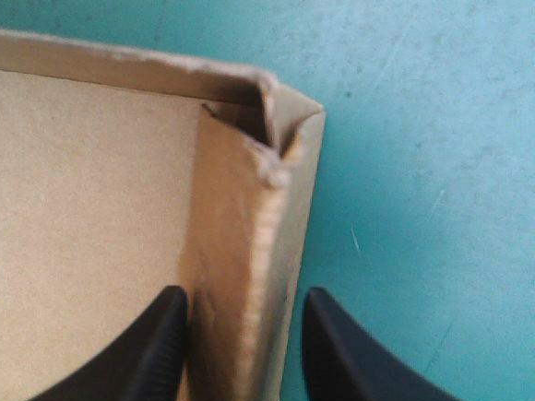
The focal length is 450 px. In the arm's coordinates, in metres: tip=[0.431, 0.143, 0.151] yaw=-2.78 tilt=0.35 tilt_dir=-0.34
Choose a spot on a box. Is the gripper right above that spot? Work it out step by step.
Box: pixel (115, 172)
Going straight down, the gripper lands at: (243, 319)
Gap right in the picture ≈ -0.072 m
Gap up in the picture ≈ 0.032 m
Picture right, in the arm's axes = (cos(yaw), sin(yaw)) = (cos(-2.78), sin(-2.78)) = (-0.935, -0.354)
Picture up, in the arm's axes = (-sin(yaw), cos(yaw)) = (0.354, -0.935)
Move = gap right × picture right + gap up × picture up = -0.072 × (-0.935, -0.354) + 0.032 × (0.354, -0.935) = (0.079, -0.004) m
New position = tip + move = (0.431, 0.143) + (0.079, -0.004) = (0.510, 0.139) m
Length of the move = √(0.079² + (-0.004)²) = 0.079 m
Lined up (within 0.02 m)? 0.079 ≥ 0.02, so no
